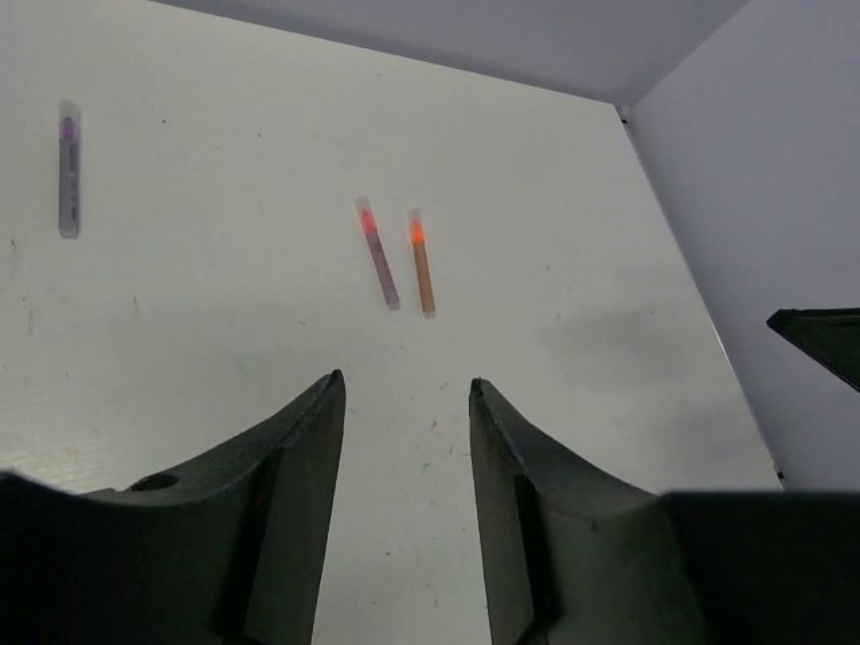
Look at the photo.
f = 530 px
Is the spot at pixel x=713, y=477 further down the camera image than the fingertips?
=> Yes.
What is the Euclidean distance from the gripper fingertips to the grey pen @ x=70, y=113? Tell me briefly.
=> About 43.3 centimetres straight-line.
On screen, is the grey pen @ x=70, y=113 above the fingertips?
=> Yes.
